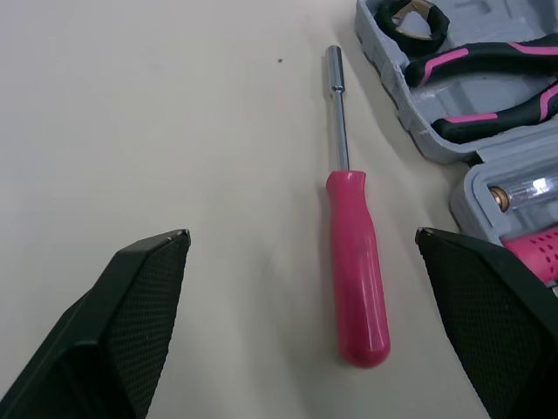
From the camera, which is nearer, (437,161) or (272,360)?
(272,360)

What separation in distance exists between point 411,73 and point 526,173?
76 millimetres

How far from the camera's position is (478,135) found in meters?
0.172

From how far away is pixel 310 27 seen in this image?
0.744 feet

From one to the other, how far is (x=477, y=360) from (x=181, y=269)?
0.248 feet

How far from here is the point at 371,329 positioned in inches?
5.22

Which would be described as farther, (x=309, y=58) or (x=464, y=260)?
(x=309, y=58)

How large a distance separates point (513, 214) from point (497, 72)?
88mm

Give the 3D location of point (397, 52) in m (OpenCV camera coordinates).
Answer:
(0.068, -0.087, 0.190)

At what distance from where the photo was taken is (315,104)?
0.202 meters

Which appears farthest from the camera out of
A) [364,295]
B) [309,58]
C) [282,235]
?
[309,58]

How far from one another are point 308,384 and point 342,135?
124 millimetres

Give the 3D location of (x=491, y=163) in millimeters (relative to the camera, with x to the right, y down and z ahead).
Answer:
(103, -21, 162)

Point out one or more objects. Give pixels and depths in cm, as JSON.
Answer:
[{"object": "pink screwdriver", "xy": [357, 283], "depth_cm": 14.0}]

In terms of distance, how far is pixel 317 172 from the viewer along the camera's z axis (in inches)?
7.19

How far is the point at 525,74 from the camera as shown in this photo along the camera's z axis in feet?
0.630

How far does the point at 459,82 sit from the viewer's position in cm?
19.2

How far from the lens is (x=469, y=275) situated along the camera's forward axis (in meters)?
0.074
